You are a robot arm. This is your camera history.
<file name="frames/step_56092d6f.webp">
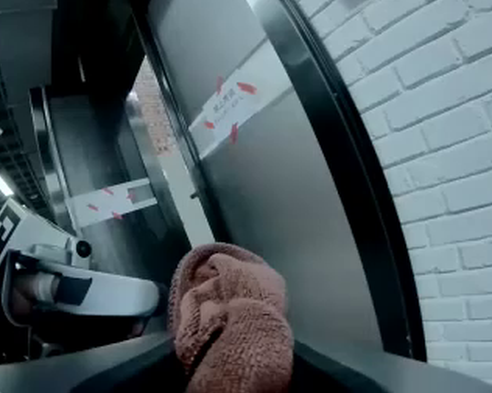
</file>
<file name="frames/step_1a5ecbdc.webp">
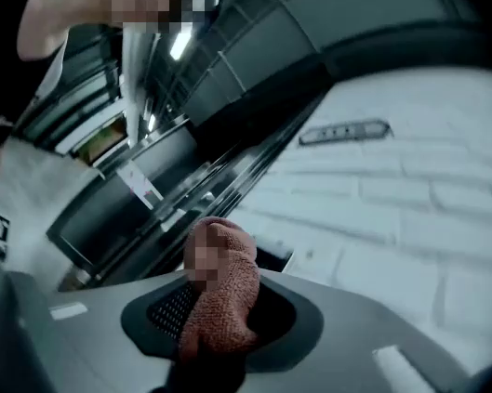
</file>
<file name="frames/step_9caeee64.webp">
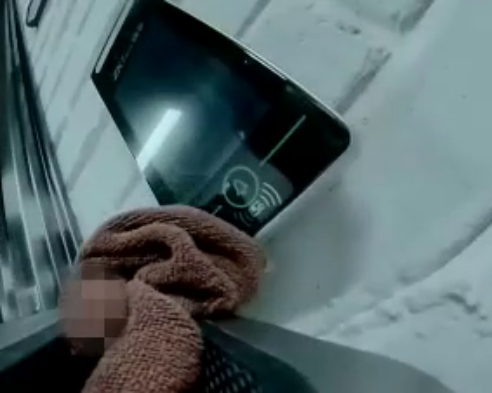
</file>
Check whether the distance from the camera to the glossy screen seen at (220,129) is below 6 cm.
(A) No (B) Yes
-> A
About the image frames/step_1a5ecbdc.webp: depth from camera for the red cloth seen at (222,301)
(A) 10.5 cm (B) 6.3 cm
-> B
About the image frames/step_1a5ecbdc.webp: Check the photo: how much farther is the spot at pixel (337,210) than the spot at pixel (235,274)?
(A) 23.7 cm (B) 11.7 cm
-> B
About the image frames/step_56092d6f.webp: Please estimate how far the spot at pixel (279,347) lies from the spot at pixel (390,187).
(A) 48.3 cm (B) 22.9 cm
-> A
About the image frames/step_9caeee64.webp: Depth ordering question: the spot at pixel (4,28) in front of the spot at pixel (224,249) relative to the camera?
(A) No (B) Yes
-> A
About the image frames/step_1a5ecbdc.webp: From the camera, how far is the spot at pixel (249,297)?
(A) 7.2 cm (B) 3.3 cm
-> A
